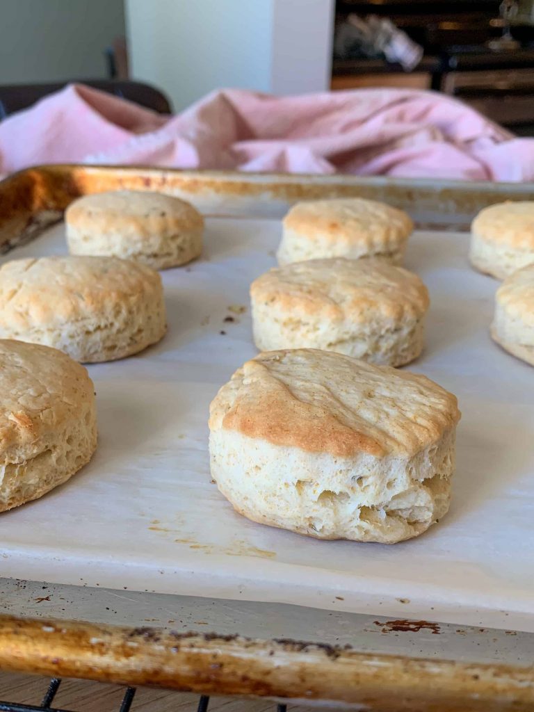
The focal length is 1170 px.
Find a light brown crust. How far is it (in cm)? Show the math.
Location: (333, 405)
Endpoints: (217, 393), (459, 415)
Size in pixels = √((459 − 217)² + (415 − 393)²) = 243 px
Actual size ≈ 6.5 cm
Depth = focal length × actual size / size in pixels = 1170 × 6.5 / 243 = 31.3 cm
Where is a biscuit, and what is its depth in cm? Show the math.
Location: (333, 445)
Endpoints: (209, 423), (452, 468)
Size in pixels = √((452 − 209)² + (468 − 423)²) = 247 px
Actual size ≈ 6.4 cm
Depth = focal length × actual size / size in pixels = 1170 × 6.4 / 247 = 30.3 cm
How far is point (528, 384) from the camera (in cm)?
38.1
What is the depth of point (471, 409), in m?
0.36
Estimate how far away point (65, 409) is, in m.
0.32
